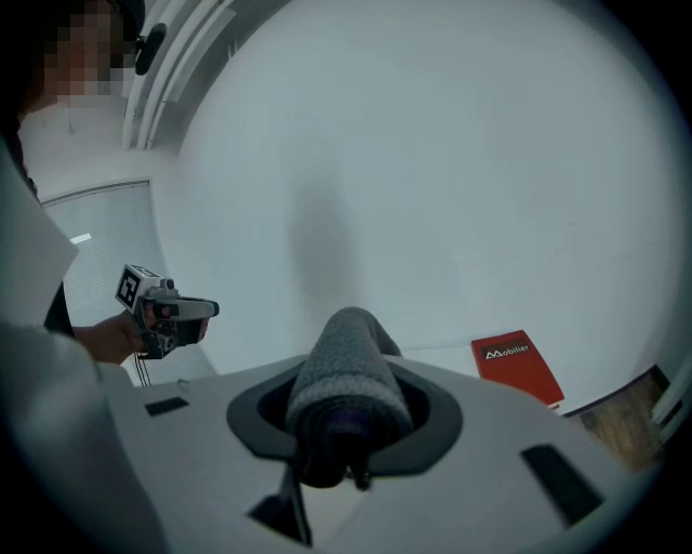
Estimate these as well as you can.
Check the photo: how much farther is the spot at pixel 425,340 than the spot at pixel 378,137?
=> approx. 12.8 cm
In terms of distance to the camera, which is greater: the spot at pixel 434,202 or the spot at pixel 412,264?
=> the spot at pixel 412,264
Need depth of the spot at pixel 453,210 from the camera.
=> approx. 34.7 cm
Looking at this photo, what's the depth of the spot at pixel 375,167?
=> approx. 39.3 cm
Taking 10 cm as the threshold, is the spot at pixel 378,123 beyond it from the camera?
=> yes
